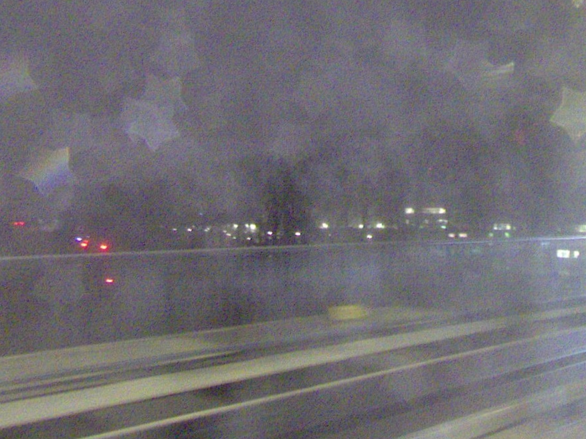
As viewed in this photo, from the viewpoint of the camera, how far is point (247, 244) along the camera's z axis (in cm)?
600

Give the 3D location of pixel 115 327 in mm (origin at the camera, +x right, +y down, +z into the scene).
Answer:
(-16788, 9901, 64334)

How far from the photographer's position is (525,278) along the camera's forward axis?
8535 mm

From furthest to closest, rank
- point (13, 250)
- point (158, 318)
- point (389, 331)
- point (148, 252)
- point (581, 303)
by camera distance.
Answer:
1. point (158, 318)
2. point (389, 331)
3. point (581, 303)
4. point (148, 252)
5. point (13, 250)

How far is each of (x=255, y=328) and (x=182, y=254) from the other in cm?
5694

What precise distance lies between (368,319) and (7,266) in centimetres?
6410

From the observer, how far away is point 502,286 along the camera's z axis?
27.1 ft

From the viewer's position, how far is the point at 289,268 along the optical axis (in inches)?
255

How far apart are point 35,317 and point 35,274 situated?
70.7m

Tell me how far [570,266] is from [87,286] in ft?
22.0

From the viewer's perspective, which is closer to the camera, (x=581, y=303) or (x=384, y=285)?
(x=384, y=285)

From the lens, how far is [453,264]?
25.7ft

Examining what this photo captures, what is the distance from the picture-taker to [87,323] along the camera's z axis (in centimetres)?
6720

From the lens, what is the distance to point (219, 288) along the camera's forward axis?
582 cm

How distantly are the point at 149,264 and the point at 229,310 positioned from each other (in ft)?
230

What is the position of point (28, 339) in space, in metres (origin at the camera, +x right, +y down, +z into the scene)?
(-21.99, 9.64, 56.98)

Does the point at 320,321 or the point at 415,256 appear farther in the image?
the point at 320,321

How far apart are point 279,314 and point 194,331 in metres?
12.7

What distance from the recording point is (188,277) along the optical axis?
5.74 m

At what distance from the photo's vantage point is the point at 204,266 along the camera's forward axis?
5.77m

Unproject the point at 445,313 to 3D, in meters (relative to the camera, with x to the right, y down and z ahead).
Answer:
(16.08, 9.49, 69.15)

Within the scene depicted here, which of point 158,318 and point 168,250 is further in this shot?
point 158,318

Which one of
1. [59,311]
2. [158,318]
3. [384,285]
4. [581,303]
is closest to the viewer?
[384,285]
